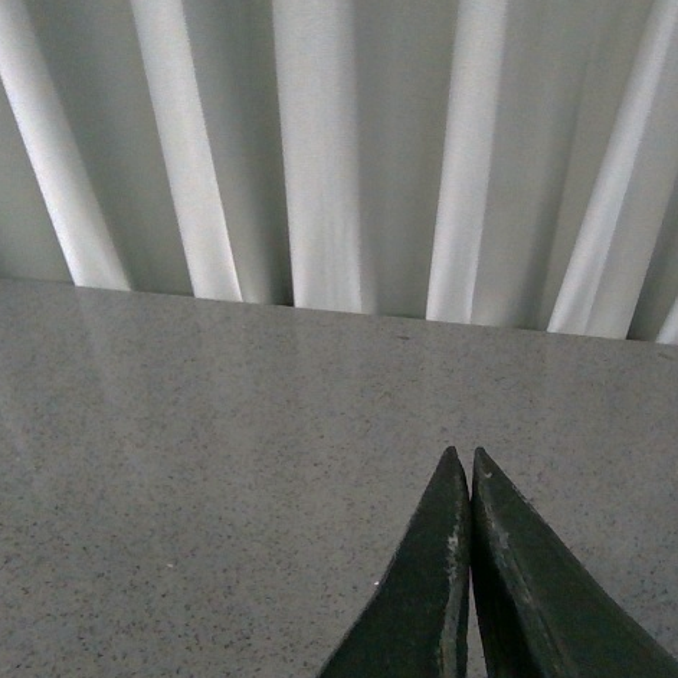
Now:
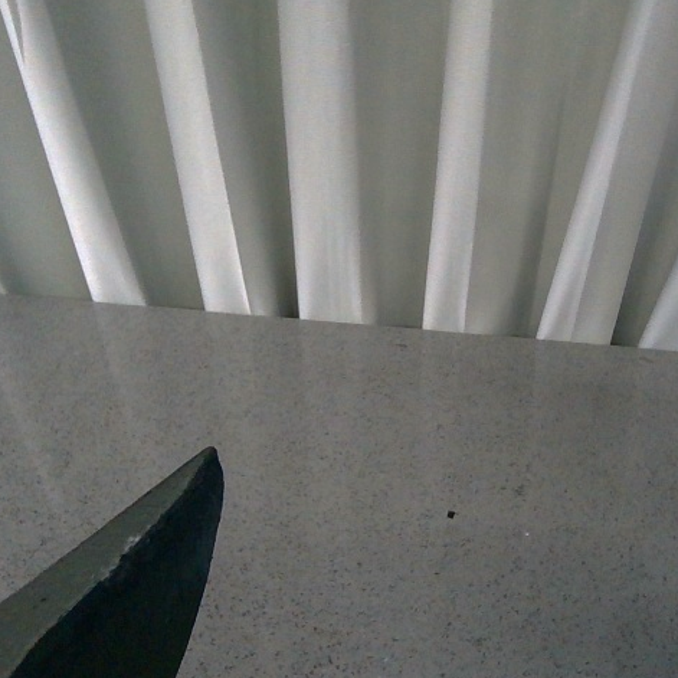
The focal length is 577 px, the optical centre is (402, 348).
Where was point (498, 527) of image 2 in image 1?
hidden
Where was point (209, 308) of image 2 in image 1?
[198, 294]
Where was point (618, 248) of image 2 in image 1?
[639, 236]
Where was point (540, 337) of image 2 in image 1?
[552, 330]
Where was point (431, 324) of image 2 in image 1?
[435, 314]
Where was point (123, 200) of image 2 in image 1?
[103, 178]
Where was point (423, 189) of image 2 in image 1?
[429, 169]
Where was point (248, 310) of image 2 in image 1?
[239, 296]
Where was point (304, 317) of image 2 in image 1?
[299, 305]
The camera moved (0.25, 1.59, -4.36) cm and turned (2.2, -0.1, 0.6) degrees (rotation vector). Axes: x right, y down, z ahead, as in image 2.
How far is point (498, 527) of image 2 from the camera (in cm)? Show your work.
In image 1: hidden, so can't triangulate
Depth by eye ≈ 43.4 cm
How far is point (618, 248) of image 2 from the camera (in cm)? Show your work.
In image 1: (639, 236)
Lens distortion: small
Without the rotation = (639, 236) rotated by (-2.2, 0.1, -0.6) degrees = (638, 256)
Parallax in x = 638 - 618 = 20 px
Pixels from centre = 638 - 402 = 236 px
Depth = (focal length × move right - pixels from centre × move ahead) / parallax = (577 × 0.25 - 236 × (-4.36)) / 20 = (144.25 - (-1028.96)) / 20 = 1173.21 / 20 = 58.7 cm
